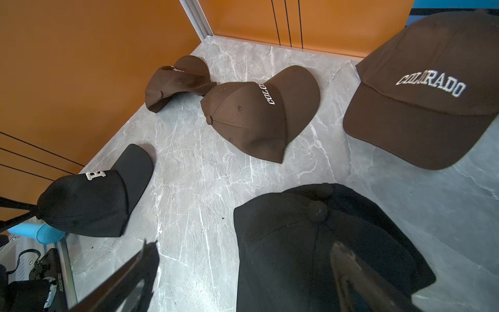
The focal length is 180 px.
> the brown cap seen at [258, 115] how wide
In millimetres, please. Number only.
155
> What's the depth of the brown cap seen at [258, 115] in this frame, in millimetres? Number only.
299
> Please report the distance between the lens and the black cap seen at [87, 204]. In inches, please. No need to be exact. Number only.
14
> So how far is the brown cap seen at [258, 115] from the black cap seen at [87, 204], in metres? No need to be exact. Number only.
0.39
